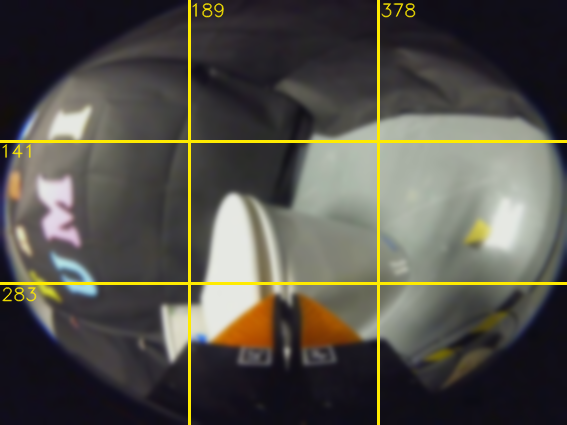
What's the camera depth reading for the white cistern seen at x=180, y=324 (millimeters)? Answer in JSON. {"estimate_mm": 410}
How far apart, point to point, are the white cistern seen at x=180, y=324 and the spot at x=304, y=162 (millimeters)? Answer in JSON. {"estimate_mm": 930}
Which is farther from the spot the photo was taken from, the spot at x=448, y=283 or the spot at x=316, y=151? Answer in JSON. {"estimate": "spot at x=316, y=151"}
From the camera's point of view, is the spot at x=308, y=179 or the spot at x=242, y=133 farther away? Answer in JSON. {"estimate": "spot at x=308, y=179"}
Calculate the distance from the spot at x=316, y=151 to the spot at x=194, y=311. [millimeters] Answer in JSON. {"estimate_mm": 877}
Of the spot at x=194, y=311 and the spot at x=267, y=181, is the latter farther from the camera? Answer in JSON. {"estimate": true}
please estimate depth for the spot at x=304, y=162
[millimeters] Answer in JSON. {"estimate_mm": 932}
